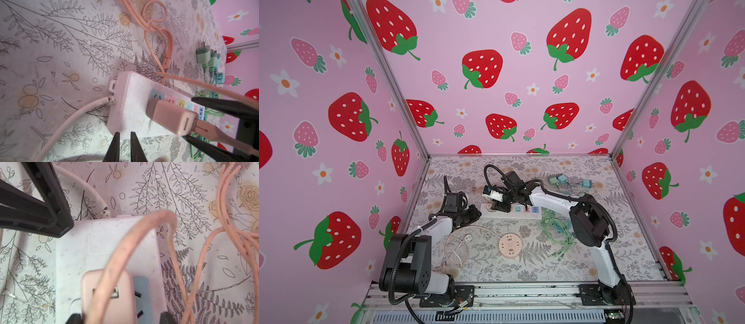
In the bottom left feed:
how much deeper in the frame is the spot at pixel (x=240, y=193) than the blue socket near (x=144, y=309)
56mm
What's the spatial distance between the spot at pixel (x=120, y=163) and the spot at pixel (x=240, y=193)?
127mm
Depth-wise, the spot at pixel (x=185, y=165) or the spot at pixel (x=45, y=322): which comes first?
The spot at pixel (x=45, y=322)
